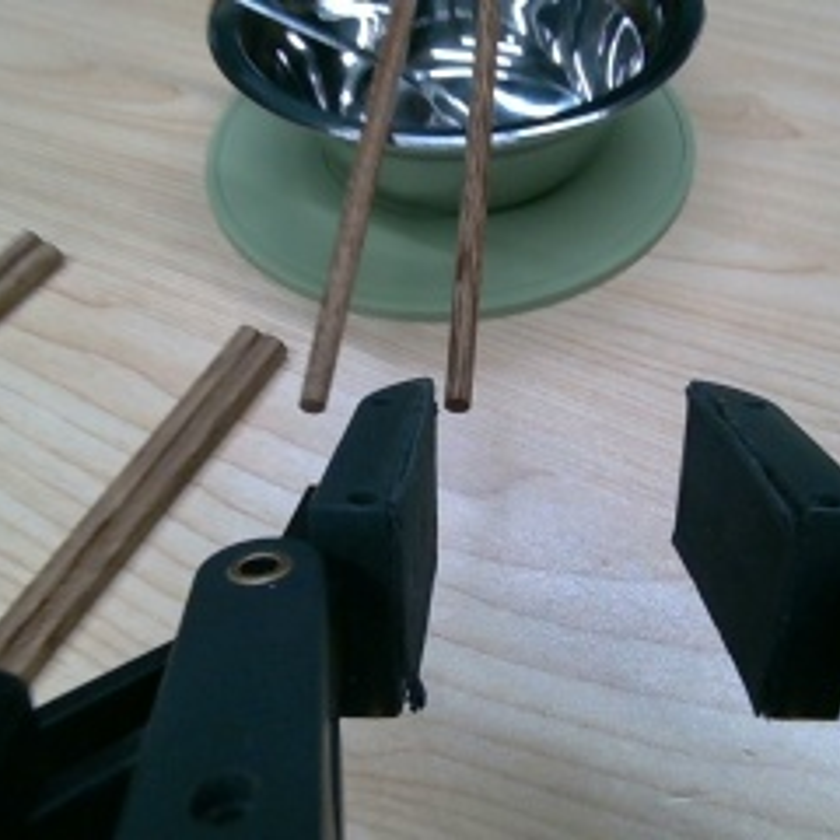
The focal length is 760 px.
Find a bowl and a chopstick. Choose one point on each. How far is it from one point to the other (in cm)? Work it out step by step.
Bowl: at (589, 50), depth ≈ 23.9 cm
Chopstick: at (22, 638), depth ≈ 15.8 cm
Difference in the image plane ≈ 20.7 cm
Depth difference = 23.9 - 15.8 = 8.1 cm
Total distance = √(difference in the image plane² + depth difference²) = √(20.7² + 8.1²) = 22.2 cm
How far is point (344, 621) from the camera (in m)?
0.07
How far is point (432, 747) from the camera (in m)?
0.15
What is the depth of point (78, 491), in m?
0.18
